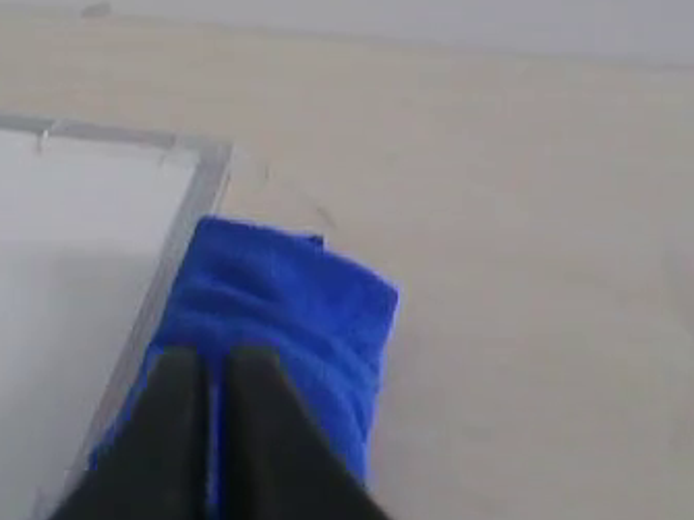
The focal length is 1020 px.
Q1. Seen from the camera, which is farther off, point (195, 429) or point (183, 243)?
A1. point (183, 243)

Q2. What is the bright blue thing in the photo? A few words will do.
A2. A piece of blue cloth

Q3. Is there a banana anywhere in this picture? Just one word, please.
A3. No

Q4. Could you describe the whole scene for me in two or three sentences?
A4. A rumpled blue cloth lies on a pale beige surface, partly hidden by the dark, blurry gripper fingers at the bottom of the view. To its left is a white, flat area with a grey rim. The rest of the surface is mostly bare, and the picture is rather blurry.

